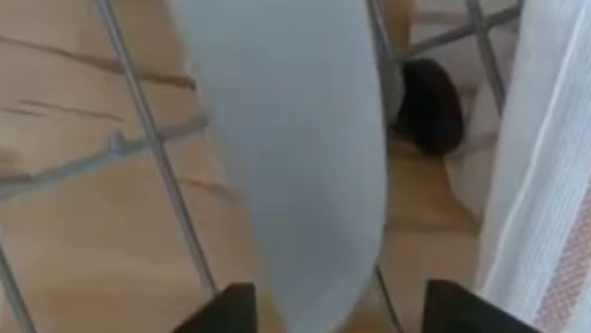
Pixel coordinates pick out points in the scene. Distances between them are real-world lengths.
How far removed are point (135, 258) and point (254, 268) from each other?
0.053m

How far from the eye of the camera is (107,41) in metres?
0.281

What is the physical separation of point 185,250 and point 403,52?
0.135 metres

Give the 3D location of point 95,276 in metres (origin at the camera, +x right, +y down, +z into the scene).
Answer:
(-0.086, 0.047, 0.280)

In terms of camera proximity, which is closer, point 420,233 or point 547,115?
point 547,115

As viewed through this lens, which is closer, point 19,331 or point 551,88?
point 551,88

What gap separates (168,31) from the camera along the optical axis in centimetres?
28.9

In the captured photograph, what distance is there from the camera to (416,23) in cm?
30.9

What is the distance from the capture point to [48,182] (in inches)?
10.81

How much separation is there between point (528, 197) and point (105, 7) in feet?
0.504

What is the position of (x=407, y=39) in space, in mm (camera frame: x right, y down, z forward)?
(53, -59, 315)

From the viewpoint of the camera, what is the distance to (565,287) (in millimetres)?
140

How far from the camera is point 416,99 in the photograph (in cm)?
30.9

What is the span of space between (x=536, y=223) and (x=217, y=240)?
0.591ft

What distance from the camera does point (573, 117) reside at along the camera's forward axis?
0.136 meters

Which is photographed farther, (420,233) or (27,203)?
(420,233)

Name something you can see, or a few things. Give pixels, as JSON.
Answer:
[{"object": "white dish", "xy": [248, 78]}]

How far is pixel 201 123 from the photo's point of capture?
29.4 cm
